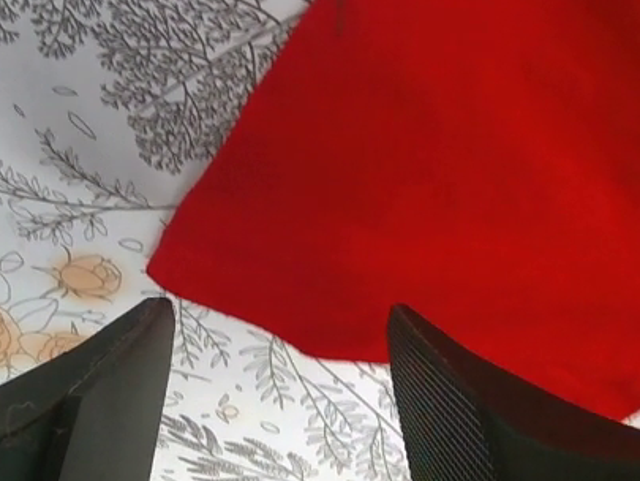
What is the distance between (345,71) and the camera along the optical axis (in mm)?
145

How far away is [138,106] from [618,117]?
4.59 inches

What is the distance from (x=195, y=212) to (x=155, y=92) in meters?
0.035

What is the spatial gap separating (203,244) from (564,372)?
4.75 inches

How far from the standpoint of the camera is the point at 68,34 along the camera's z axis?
142 mm

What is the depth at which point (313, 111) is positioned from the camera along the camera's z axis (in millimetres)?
151

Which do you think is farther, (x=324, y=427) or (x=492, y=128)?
(x=324, y=427)

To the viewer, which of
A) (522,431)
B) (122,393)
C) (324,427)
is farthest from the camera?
(324,427)

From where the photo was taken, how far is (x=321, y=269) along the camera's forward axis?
6.98 inches

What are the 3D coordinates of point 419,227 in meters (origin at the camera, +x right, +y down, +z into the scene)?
(0.027, -0.004, 0.169)

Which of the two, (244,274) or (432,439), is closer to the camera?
(432,439)

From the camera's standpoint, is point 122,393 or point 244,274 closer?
point 122,393

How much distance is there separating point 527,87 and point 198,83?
0.078 meters

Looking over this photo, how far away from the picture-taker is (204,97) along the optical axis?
0.152 metres

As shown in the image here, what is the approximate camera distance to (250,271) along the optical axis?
0.178m

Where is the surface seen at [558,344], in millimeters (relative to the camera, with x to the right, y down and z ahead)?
(73, 32, 193)

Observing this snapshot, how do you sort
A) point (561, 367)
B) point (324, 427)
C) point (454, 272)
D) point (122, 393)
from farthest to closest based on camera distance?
point (324, 427) > point (561, 367) > point (454, 272) > point (122, 393)

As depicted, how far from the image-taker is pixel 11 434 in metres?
0.069

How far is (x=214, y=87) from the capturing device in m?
0.150

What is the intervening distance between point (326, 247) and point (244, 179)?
0.099 ft

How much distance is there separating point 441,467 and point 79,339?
0.144 metres

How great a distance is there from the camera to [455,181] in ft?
0.527

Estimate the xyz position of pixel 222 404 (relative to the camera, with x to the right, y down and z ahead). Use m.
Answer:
(-0.035, 0.059, 0.221)
